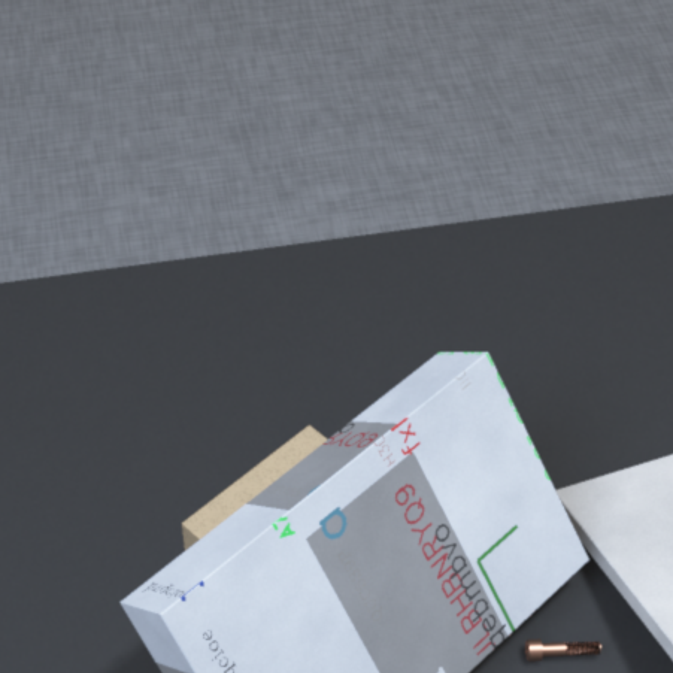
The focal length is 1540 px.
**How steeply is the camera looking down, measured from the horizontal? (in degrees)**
48

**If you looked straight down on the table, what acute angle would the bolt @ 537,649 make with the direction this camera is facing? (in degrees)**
87

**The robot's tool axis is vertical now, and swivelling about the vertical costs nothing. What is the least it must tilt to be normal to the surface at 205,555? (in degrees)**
39

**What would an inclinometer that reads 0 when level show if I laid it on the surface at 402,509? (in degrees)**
51

